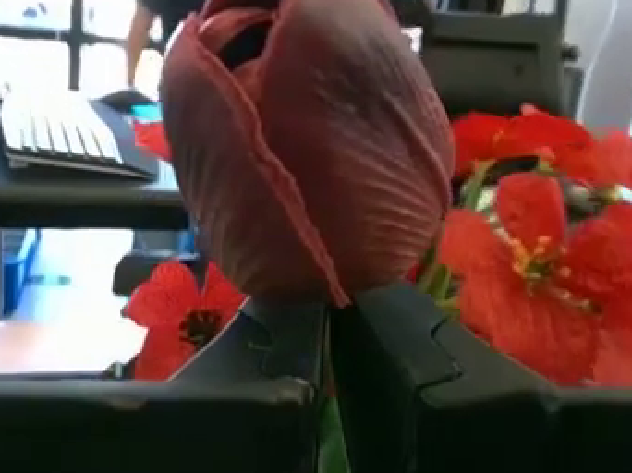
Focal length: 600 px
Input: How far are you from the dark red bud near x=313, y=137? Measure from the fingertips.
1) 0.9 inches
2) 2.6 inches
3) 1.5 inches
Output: 3
